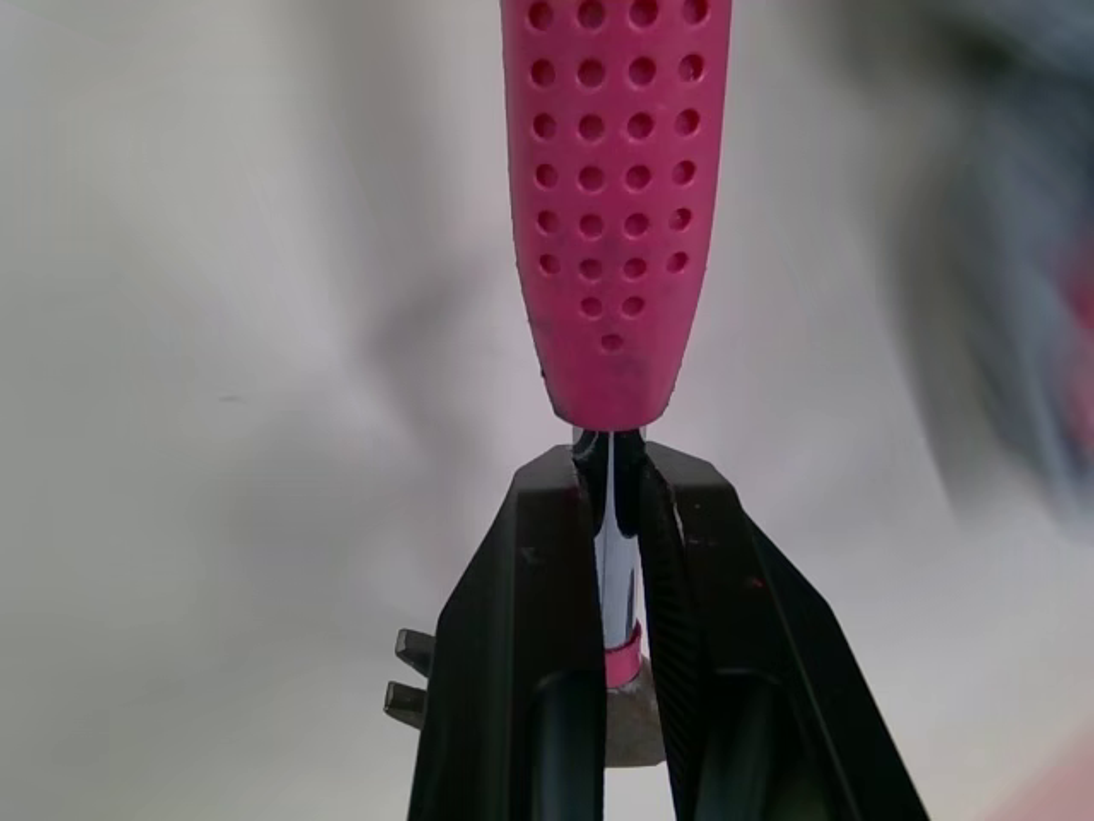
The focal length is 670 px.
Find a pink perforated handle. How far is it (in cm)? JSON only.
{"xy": [612, 81], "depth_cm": 6.1}
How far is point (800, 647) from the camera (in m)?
0.062
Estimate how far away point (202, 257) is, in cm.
10.0
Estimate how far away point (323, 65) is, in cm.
9.3
